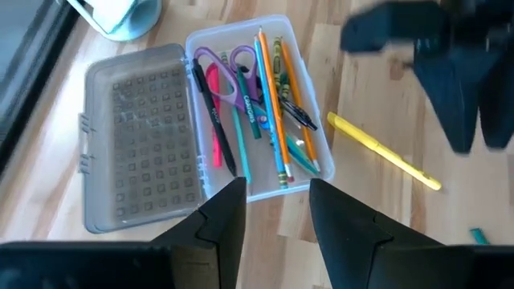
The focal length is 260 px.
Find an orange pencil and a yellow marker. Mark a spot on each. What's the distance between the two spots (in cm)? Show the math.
Orange pencil: pixel (268, 69), depth ≈ 30.2 cm
Yellow marker: pixel (338, 121), depth ≈ 29.3 cm
Difference in the image plane ≈ 10.0 cm
Depth difference = 30.2 - 29.3 = 0.9 cm
Distance = √(difference in the image plane² + depth difference²) = √(10.0² + 0.9²) = 10.0 cm
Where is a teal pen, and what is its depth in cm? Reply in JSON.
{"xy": [236, 120], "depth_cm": 31.3}
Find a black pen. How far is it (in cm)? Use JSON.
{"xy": [198, 75], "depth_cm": 32.6}
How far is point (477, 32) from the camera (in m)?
0.158
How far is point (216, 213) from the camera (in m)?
0.071
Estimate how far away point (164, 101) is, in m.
0.339
